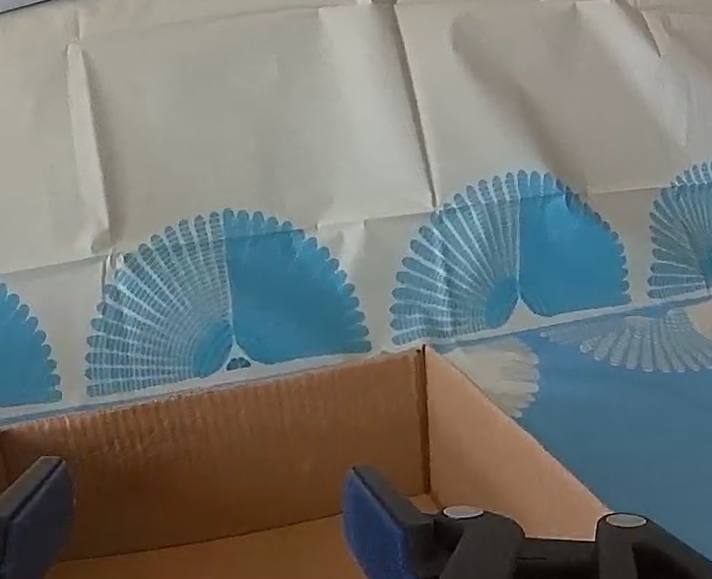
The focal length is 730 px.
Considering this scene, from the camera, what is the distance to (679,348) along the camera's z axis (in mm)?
667

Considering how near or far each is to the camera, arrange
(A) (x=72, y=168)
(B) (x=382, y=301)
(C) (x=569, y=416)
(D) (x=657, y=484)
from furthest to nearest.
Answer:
(B) (x=382, y=301) > (A) (x=72, y=168) > (C) (x=569, y=416) > (D) (x=657, y=484)

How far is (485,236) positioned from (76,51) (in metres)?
0.443

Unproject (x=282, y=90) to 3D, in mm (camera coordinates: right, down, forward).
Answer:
(-68, -195, 699)

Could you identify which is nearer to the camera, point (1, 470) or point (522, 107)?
point (1, 470)

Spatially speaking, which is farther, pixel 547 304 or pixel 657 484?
pixel 547 304

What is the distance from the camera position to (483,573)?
0.081 metres

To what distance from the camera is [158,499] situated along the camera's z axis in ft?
1.395

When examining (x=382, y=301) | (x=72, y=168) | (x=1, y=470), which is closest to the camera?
(x=1, y=470)

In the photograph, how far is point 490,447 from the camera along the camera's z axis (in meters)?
0.364

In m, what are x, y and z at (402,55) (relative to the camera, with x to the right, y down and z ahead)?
(0.052, -0.235, 0.720)

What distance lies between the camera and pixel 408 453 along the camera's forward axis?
0.456 meters

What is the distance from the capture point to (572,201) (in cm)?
74.8

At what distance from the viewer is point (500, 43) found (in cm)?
74.4

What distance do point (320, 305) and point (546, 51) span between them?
37.1 centimetres

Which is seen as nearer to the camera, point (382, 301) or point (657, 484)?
point (657, 484)

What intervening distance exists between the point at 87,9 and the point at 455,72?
37.5cm

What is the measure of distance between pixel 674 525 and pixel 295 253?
42.5cm

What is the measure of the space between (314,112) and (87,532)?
45.2cm

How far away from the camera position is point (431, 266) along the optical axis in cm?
73.0

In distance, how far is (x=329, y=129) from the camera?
0.711m

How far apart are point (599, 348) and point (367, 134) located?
1.004ft

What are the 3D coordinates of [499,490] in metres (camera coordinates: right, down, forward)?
(0.074, 0.098, 0.353)
